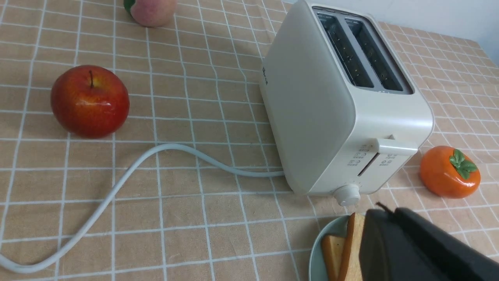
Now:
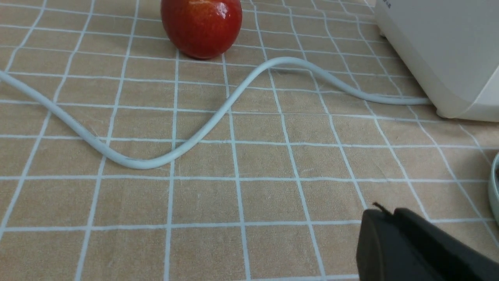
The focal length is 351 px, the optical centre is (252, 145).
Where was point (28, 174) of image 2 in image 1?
out of view
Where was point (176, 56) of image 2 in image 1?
[68, 135]
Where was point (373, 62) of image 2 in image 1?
[251, 131]
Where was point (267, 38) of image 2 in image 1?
[159, 106]
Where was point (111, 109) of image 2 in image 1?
[3, 207]
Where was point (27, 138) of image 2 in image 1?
out of view
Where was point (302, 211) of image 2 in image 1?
out of view
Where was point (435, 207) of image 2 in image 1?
[267, 278]
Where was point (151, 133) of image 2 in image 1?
[38, 232]
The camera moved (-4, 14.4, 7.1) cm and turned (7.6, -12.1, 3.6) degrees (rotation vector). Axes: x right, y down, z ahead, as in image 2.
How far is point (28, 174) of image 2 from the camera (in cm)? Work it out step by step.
Match in image 1: out of view, so can't triangulate
Depth ≈ 22.4 cm
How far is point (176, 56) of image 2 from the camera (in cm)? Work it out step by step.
Match in image 1: (68, 135)
Lens distortion: small
Corrected for the turn = (68, 135) rotated by (-7.6, 12.1, -3.6) degrees = (155, 189)
Shift in y = 189 - 56 = 133 px
Pixels from centre = 189 - 145 = 44 px
Depth = (focal length × move down - pixels from centre × move ahead) / shift = (351 × 14.4 - 44 × 7.1) / 133 = (5054.4 - 312.4) / 133 = 4742 / 133 = 35.7 cm
